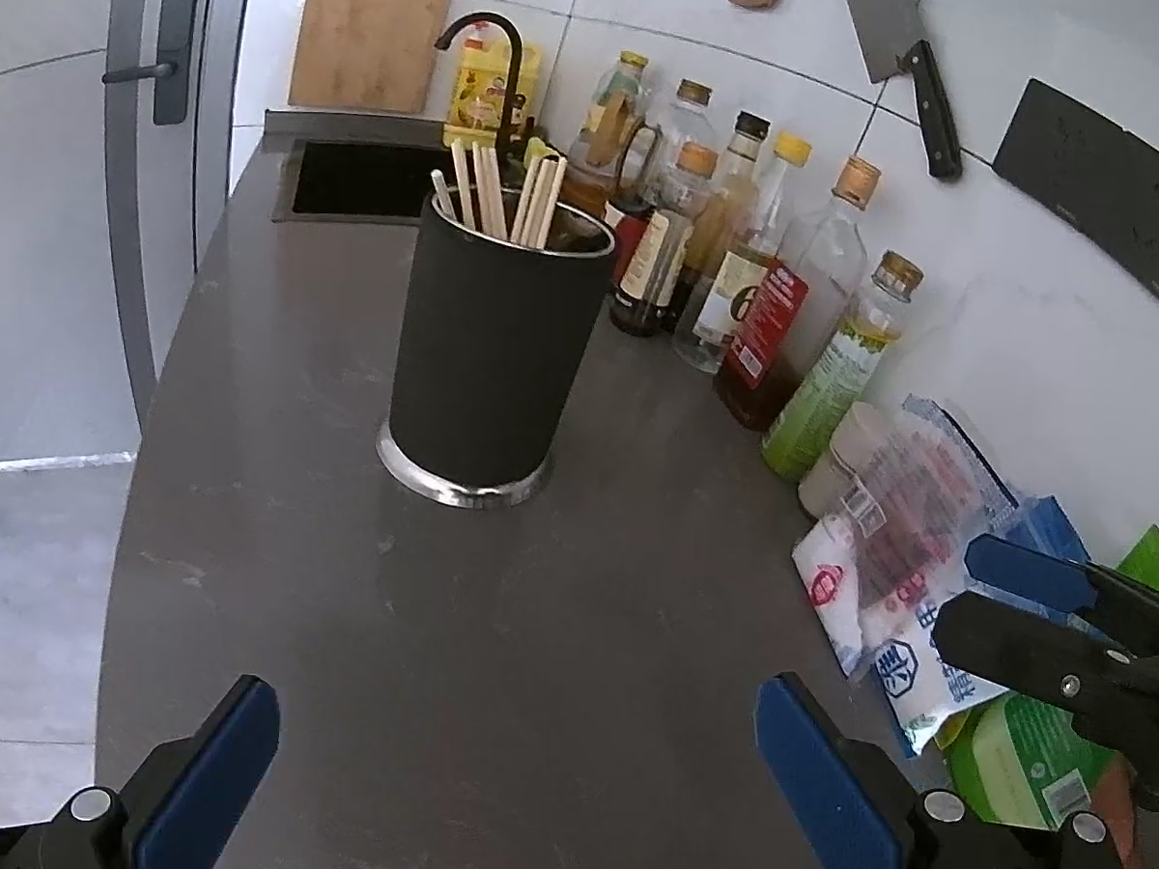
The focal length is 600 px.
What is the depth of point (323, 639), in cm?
27.7
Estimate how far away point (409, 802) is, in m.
0.234
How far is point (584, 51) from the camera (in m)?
0.812
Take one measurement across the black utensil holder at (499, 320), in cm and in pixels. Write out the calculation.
Physical span: about 9.9 cm
Edge pixels: (400, 335), (578, 368)
Apparent span = sqrt((578 - 400)^2 + (368 - 335)^2) = 181 px
